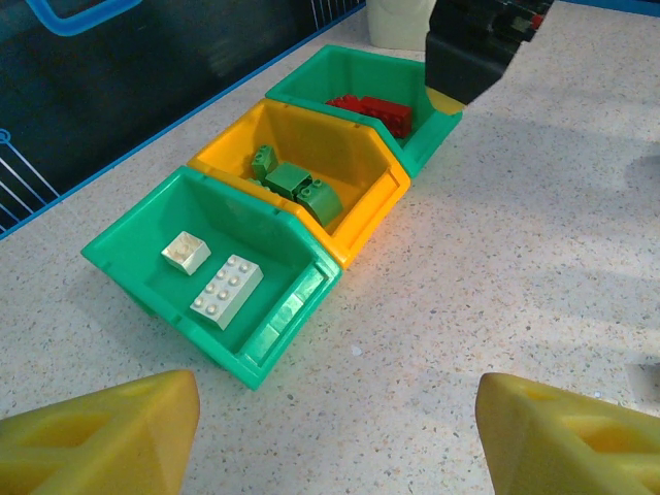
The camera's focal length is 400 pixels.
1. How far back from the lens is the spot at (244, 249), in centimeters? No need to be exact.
40
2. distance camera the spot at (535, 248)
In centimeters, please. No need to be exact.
36
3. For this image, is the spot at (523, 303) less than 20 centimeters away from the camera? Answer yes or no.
no
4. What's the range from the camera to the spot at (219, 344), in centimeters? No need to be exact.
28
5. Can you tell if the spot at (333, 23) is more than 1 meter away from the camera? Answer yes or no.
no
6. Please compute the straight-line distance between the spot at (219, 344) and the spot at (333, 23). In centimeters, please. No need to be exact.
65
